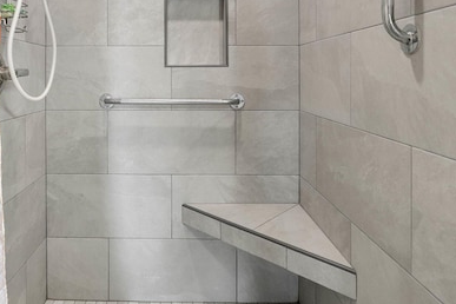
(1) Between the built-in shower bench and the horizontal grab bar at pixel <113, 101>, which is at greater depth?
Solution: horizontal grab bar
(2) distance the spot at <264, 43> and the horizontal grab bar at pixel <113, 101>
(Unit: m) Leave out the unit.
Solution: 0.77
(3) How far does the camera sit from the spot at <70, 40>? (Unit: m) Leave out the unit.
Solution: 2.35
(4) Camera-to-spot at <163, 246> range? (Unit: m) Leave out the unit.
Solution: 2.36
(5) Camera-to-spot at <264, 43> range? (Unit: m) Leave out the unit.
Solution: 2.35
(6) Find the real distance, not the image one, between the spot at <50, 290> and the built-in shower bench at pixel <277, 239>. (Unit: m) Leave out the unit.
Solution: 1.18
